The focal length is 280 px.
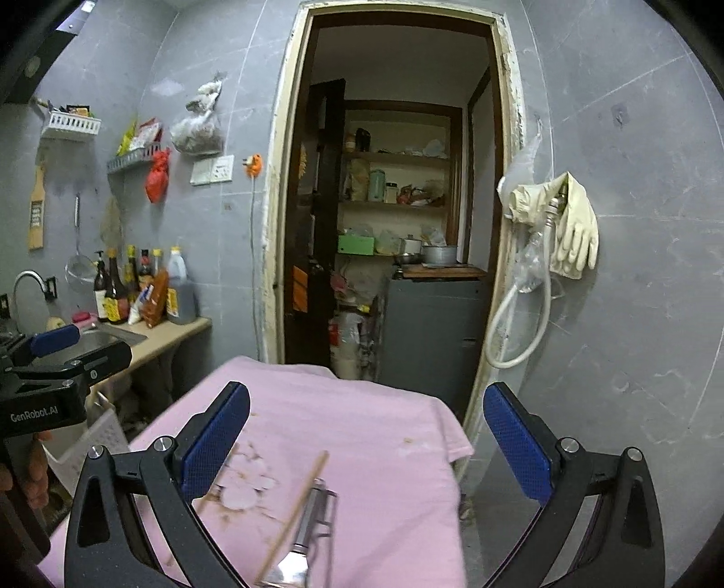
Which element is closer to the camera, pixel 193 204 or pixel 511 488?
pixel 511 488

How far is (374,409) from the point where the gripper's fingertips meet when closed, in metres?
0.388

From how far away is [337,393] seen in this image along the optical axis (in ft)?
1.688

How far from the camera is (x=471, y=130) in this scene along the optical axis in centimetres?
156.0

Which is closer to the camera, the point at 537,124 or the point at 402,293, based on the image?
the point at 537,124

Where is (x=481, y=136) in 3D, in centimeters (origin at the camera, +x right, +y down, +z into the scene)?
(72.0, -103.2, 137.1)

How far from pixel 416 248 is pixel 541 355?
1389mm

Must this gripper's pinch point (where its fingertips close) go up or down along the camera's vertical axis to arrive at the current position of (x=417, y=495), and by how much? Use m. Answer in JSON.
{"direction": "down", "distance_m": 0.214}

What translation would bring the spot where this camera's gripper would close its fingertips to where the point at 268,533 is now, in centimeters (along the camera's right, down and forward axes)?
(-10.9, 22.3, 9.4)

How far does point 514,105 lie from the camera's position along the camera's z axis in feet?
1.949

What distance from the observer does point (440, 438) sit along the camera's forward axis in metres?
0.418

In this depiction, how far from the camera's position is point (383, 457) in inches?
14.66

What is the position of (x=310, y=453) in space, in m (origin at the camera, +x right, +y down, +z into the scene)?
(-0.079, 0.220, 0.367)

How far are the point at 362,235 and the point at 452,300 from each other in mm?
1040

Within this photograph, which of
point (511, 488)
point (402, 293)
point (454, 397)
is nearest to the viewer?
point (511, 488)

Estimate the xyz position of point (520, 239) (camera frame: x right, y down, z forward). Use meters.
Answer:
(0.451, -0.187, 0.696)

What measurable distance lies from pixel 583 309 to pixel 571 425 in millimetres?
276

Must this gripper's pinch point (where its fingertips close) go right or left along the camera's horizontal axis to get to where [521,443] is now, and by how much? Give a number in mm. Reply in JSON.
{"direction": "right", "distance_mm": 51}

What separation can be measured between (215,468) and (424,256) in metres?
1.428

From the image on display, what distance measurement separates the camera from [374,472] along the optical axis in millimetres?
341

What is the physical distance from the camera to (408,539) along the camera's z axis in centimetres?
23.1

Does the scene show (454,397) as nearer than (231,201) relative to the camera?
No

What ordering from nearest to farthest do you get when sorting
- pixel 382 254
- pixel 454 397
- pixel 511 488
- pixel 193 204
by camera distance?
1. pixel 511 488
2. pixel 193 204
3. pixel 454 397
4. pixel 382 254

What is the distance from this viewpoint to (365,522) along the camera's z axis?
0.257 meters

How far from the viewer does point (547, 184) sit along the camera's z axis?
1.688 feet

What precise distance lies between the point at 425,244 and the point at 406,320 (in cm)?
93.3

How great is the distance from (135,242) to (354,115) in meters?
1.778
